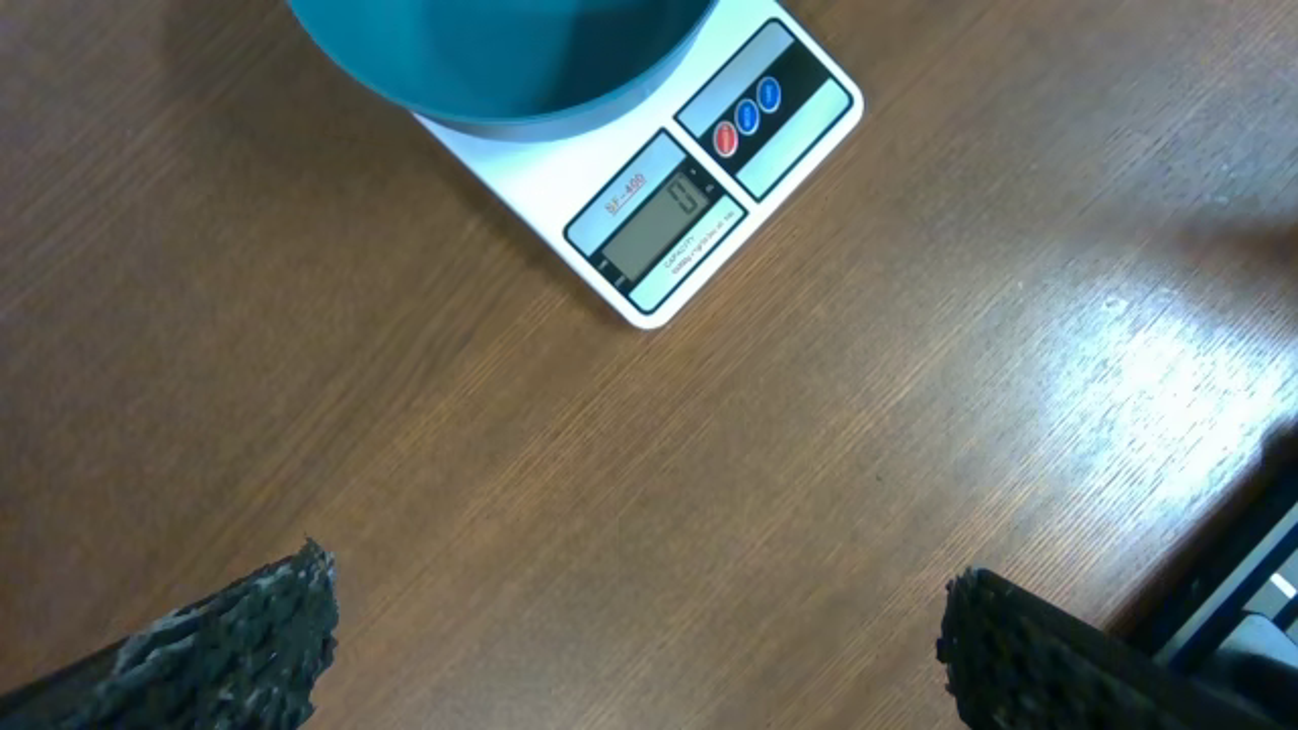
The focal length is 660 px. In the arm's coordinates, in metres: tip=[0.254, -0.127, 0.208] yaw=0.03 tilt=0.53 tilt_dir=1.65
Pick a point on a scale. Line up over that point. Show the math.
Scale: pixel (645, 193)
Where the gripper would land: (662, 472)
Gap right in the picture ≈ -0.008 m
Gap up in the picture ≈ 0.127 m
Picture right, in the arm's axes = (cos(yaw), sin(yaw)) = (cos(0.03), sin(0.03)) = (1.000, 0.030)
Picture up, in the arm's axes = (-sin(yaw), cos(yaw)) = (-0.030, 1.000)
Move = gap right × picture right + gap up × picture up = -0.008 × (1.000, 0.030) + 0.127 × (-0.030, 1.000) = (-0.012, 0.127) m
New position = tip + move = (0.254, -0.127) + (-0.012, 0.127) = (0.242, 0.000) m
Length of the move = √((-0.012)² + 0.127²) = 0.128 m
Already lined up (within 0.02 m)? 0.128 ≥ 0.02, so no
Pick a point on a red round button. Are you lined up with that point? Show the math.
Red round button: pixel (727, 134)
Where the gripper would land: (662, 472)
Gap right in the picture ≈ 0.029 m
Gap up in the picture ≈ 0.155 m
Picture right, in the arm's axes = (cos(yaw), sin(yaw)) = (cos(0.03), sin(0.03)) = (1.000, 0.030)
Picture up, in the arm's axes = (-sin(yaw), cos(yaw)) = (-0.030, 1.000)
Move = gap right × picture right + gap up × picture up = 0.029 × (1.000, 0.030) + 0.155 × (-0.030, 1.000) = (0.024, 0.156) m
New position = tip + move = (0.254, -0.127) + (0.024, 0.156) = (0.278, 0.029) m
Length of the move = √(0.024² + 0.156²) = 0.158 m
Lined up (within 0.02 m)? 0.158 ≥ 0.02, so no
